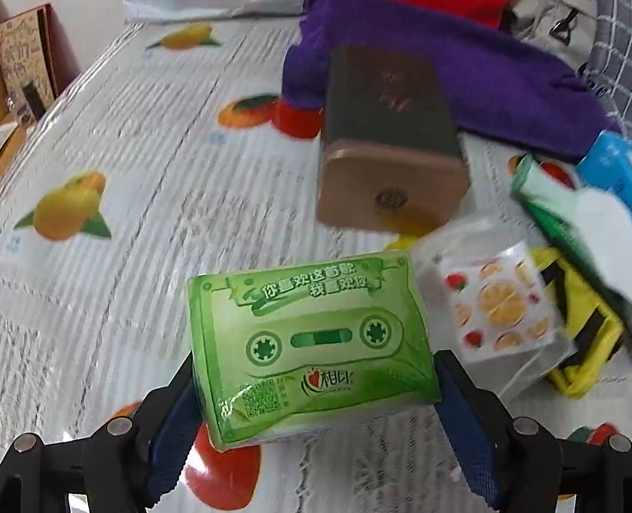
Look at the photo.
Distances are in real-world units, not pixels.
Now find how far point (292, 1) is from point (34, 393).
I'd say 0.450 metres.
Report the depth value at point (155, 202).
Close to 0.216 metres.
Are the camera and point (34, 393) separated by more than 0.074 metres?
yes
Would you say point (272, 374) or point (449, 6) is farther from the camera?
Point (449, 6) is more distant.
